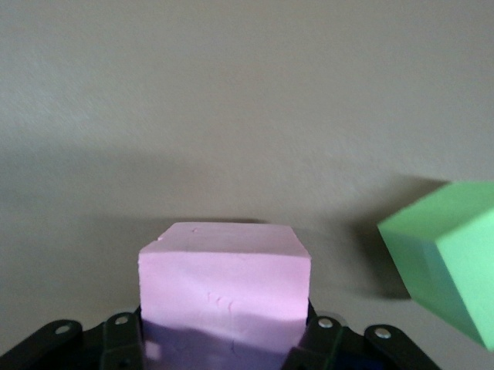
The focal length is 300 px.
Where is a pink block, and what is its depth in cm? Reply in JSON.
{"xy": [225, 285], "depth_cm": 10.7}
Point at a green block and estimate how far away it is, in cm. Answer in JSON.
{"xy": [440, 238], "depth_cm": 13.9}
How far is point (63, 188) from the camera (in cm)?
17.7
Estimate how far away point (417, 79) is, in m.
0.189
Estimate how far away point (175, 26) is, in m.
0.176
